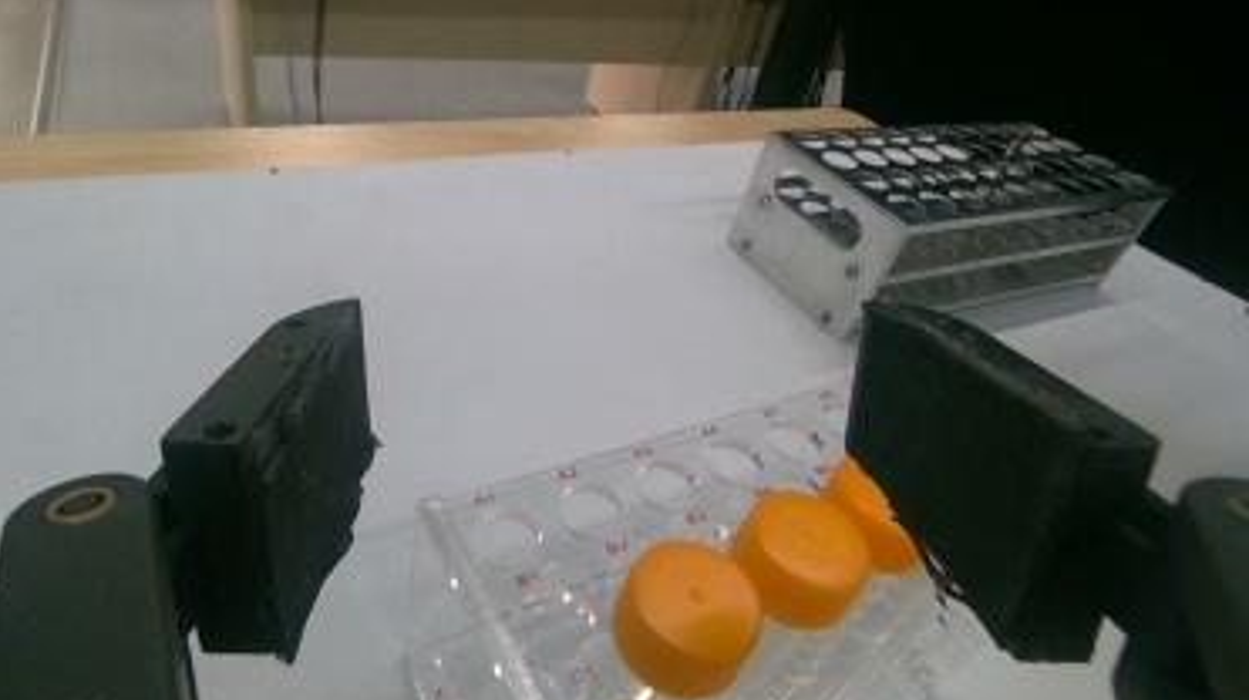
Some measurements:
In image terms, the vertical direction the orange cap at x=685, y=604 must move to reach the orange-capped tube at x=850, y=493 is up.
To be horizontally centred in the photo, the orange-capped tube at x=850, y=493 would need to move left.
